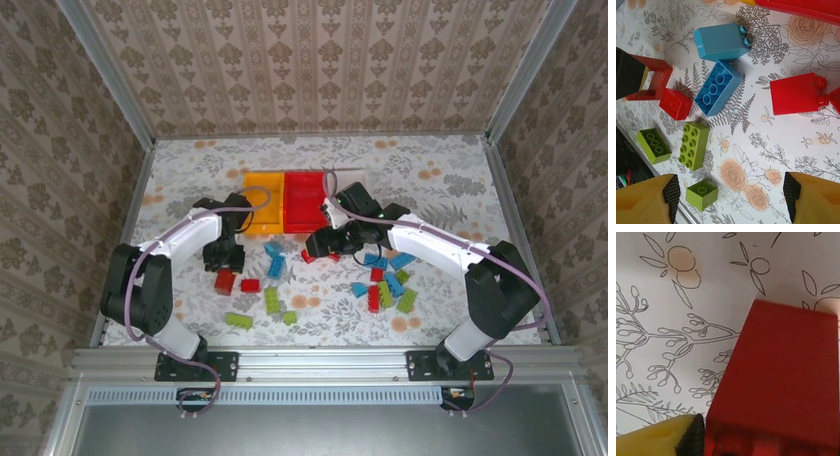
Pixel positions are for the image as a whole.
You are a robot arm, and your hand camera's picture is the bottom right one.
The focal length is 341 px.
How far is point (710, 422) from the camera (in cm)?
7.9
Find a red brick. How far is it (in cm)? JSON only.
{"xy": [782, 375], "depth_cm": 9.2}
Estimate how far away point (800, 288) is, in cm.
12.2
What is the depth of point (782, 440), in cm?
7.8
